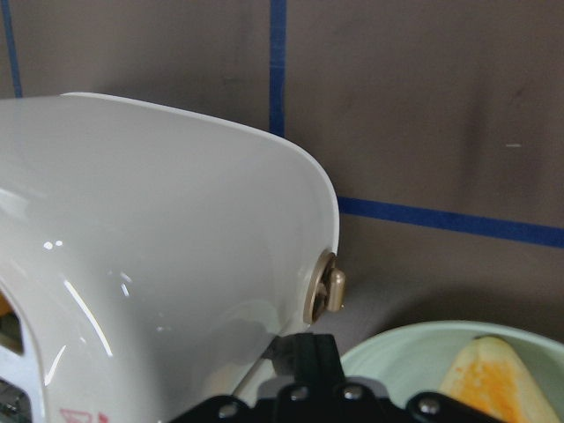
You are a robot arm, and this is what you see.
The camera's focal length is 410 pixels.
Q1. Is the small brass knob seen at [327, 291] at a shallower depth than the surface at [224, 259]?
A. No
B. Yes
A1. A. No

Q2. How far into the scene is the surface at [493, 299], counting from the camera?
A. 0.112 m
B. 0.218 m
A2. B. 0.218 m

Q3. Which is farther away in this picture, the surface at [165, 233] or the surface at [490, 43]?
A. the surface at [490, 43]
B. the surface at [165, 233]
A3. A. the surface at [490, 43]

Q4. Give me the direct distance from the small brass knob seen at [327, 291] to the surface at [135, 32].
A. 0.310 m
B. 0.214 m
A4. B. 0.214 m

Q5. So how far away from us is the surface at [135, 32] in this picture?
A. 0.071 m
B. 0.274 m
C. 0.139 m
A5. B. 0.274 m

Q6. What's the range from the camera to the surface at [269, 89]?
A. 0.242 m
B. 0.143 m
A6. A. 0.242 m

